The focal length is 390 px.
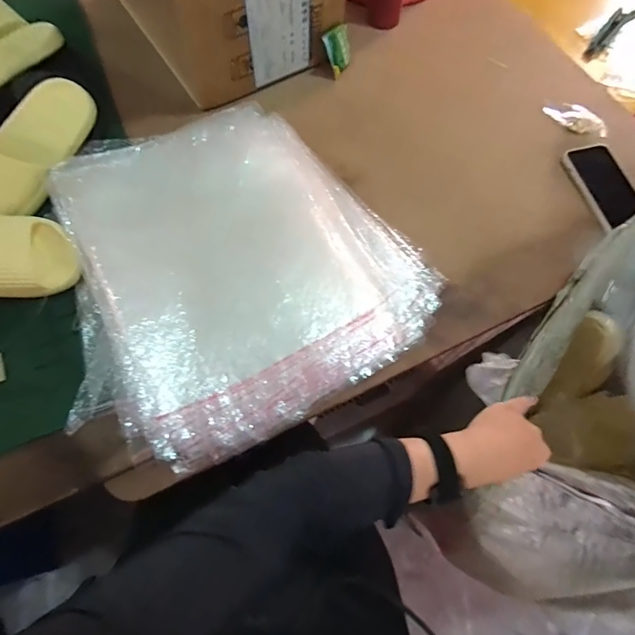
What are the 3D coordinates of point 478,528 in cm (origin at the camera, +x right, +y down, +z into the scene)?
(21.9, 28.7, 53.0)

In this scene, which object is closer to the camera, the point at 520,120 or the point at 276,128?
the point at 276,128

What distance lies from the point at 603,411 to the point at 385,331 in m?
0.392

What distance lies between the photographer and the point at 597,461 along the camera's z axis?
1.930 feet

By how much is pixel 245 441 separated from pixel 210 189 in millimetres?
335

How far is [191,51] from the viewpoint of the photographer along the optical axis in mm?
571

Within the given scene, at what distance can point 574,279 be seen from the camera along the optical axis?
0.532 meters

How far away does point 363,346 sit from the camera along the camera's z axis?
0.481 m

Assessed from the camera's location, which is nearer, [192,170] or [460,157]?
[192,170]

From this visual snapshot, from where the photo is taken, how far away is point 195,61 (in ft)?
1.912

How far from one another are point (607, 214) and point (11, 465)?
856mm

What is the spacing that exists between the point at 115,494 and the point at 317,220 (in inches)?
16.47

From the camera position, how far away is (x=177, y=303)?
483 millimetres

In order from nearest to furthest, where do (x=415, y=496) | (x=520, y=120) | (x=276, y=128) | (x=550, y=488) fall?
(x=415, y=496) < (x=550, y=488) < (x=276, y=128) < (x=520, y=120)

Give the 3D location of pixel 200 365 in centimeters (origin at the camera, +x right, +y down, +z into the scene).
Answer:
(-14.0, 5.7, 46.6)

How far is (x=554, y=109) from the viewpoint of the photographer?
0.637m

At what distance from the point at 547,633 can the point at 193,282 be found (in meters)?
1.100

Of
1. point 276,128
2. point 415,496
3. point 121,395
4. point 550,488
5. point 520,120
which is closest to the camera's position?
point 415,496

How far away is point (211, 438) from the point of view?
0.449 meters

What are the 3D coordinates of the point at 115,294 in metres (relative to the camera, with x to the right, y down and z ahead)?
(-0.239, -0.027, 0.460)

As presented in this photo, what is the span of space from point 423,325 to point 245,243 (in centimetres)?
25.9

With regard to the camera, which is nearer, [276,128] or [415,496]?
[415,496]

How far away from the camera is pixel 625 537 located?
503 mm
